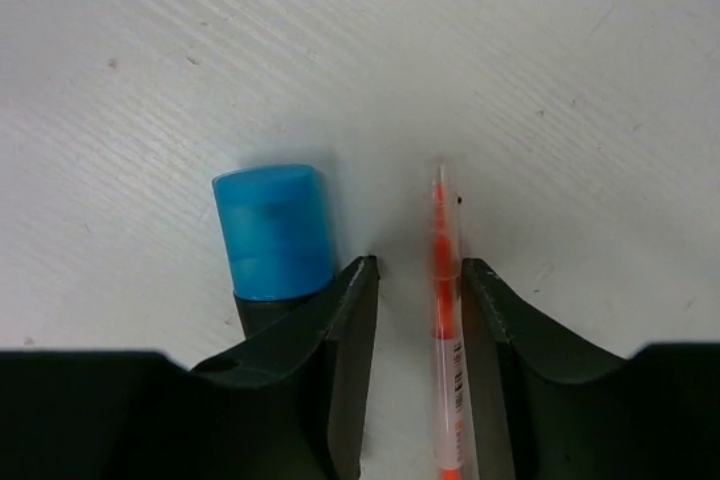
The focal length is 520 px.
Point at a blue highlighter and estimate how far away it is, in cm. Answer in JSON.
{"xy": [272, 210], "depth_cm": 13.0}
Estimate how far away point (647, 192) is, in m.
0.147
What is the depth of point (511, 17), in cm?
13.1
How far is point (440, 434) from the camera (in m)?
0.167
